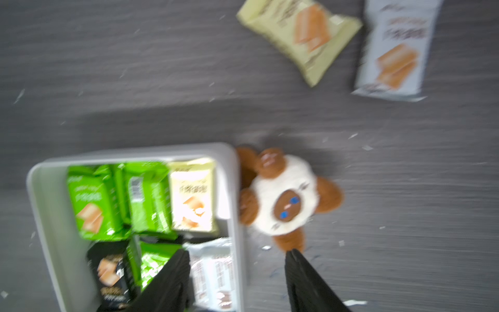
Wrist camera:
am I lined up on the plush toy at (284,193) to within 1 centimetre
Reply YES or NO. NO.
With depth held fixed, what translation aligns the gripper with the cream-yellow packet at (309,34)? Move the gripper 5.4 centimetres right and 10.8 centimetres up.
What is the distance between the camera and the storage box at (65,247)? Looks like 17.6 centimetres.
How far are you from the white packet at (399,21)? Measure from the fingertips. Roughly 20.1 centimetres.
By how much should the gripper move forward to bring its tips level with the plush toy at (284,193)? Still 6.0 centimetres.
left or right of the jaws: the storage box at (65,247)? Left.
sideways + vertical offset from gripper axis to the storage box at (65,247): To center the storage box at (65,247) on the tool axis, the gripper moves 18.0 centimetres left and 6.7 centimetres down.
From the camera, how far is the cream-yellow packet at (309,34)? Its depth is about 14.7 centimetres.
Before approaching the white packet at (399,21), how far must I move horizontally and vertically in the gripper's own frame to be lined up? To line the gripper up with the white packet at (399,21) in its own frame, it should move 12.4 centimetres right and 11.6 centimetres up.
